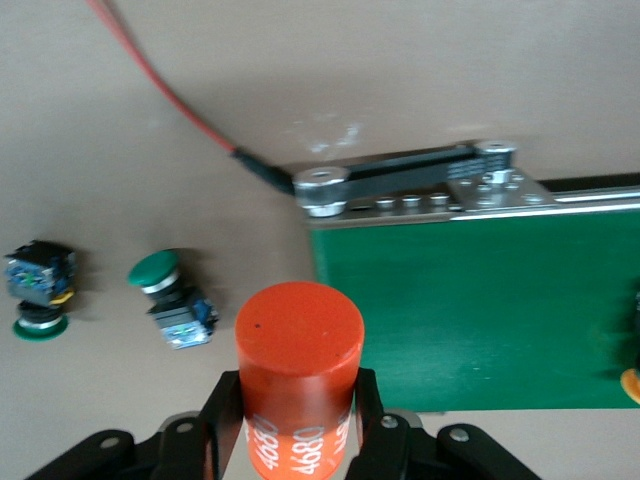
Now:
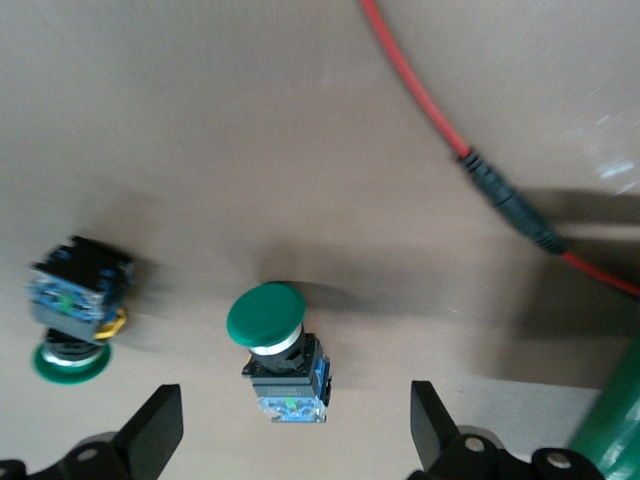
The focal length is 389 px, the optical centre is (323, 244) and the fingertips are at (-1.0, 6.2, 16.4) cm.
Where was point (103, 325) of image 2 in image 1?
[56, 294]
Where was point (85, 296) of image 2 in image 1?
[40, 271]
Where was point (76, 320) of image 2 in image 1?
[36, 291]
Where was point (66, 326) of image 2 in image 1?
[30, 296]
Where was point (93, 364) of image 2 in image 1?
[55, 327]
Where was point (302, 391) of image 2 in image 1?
[185, 318]
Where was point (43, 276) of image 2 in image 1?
[12, 263]
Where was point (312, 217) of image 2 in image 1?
[170, 203]
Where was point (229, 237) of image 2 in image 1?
[127, 225]
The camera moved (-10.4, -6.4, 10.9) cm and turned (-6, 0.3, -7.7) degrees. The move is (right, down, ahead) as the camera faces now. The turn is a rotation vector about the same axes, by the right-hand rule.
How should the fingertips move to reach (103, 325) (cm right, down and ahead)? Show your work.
Same point in image 1: (56, 294)
Lens distortion: small
Corrected for the turn = (56, 294) rotated by (6, -0.3, 7.7) degrees = (52, 217)
Disparity in y = 217 − 325 = -108 px
Pixels from centre = 217 − 244 = -27 px
Depth = (focal length × move down − pixels from centre × move ahead) / disparity = (389 × (-6.4) − (-27) × 10.9) / (-108) = (-2489.6 − (-294.3)) / (-108) = -2195.3 / (-108) = 20.3 cm
Right of the camera ≈ -11.6 cm
Down from the camera ≈ 4.3 cm
Offset = (right, down, depth) − fingertips = (-11.6, 4.3, 20.3) − (-1.0, 6.2, 16.4) = (-10.6, -1.9, 3.9) cm
Would the fingertips close on that exact spot? no
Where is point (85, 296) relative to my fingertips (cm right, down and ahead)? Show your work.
Same point in image 1: (40, 271)
Lens distortion: small
Corrected for the turn = (40, 271) rotated by (6, -0.3, 7.7) degrees = (38, 192)
Disparity in y = 192 − 296 = -104 px
Pixels from centre = 192 − 244 = -52 px
Depth = (focal length × move down − pixels from centre × move ahead) / disparity = (389 × (-6.4) − (-52) × 10.9) / (-104) = (-2489.6 − (-566.8)) / (-104) = -1922.8 / (-104) = 18.5 cm
Right of the camera = (x − centre x) × depth / focal length = (85 − 323) × 18.5 / 389 = -11.3 cm
Down from the camera = (y − centre y) × depth / focal length = (296 − 244) × 18.5 / 389 = 2.5 cm
Offset = (right, down, depth) − fingertips = (-11.3, 2.5, 18.5) − (-1.0, 6.2, 16.4) = (-10.3, -3.7, 2.1) cm
Would the fingertips close on that exact spot? no
